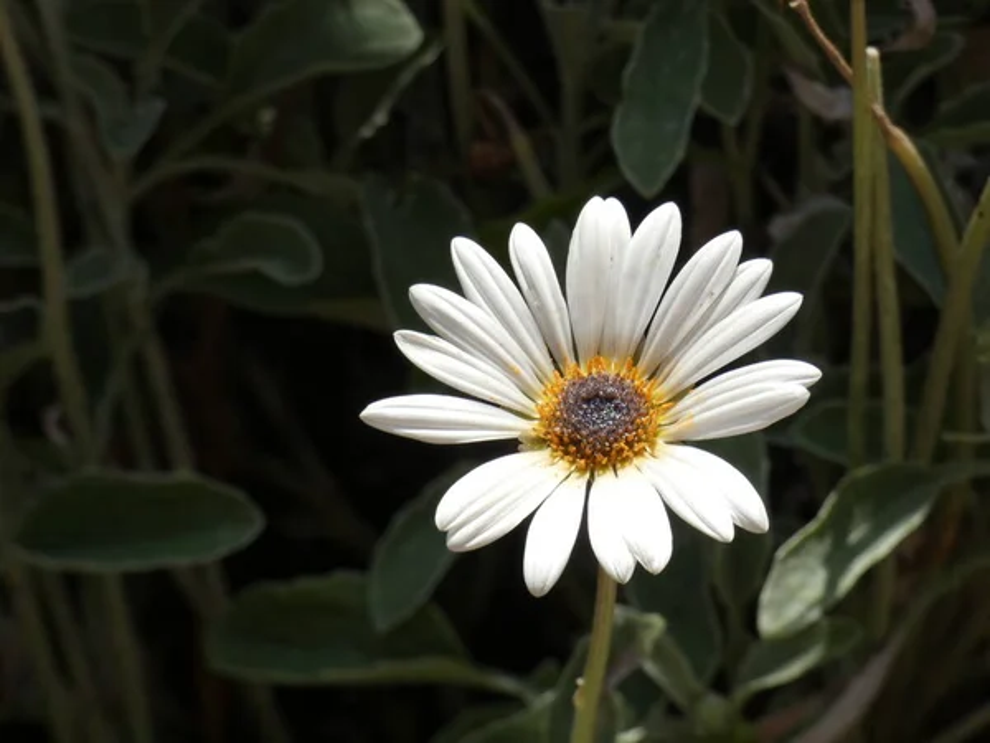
the flower center disc how wide
Report lengths in cm. Reply in plain English. -> A grasp on the flower center disc requires a jaw opening of about 1.5 centimetres.
Does a 10 centimetres opening suffice to grasp the white daisy flower across its width? Return a boolean. -> true
How far should the jaws open to grab the white petal @ column 444, row 420? Report lengths in cm. Reply in plain English. -> Side to side, the width of the white petal @ column 444, row 420 is about 0.6 centimetres.
Guess how far the white petal @ column 444, row 420 is from the lens. Report lengths in cm. Reply in plain English. -> From the viewpoint of this photo, the white petal @ column 444, row 420 is 27.0 centimetres away.
How much length does the white petal @ column 444, row 420 have? Report lengths in cm. Reply in plain English. -> The estimate for the length of the white petal @ column 444, row 420 is 2.0 centimetres.
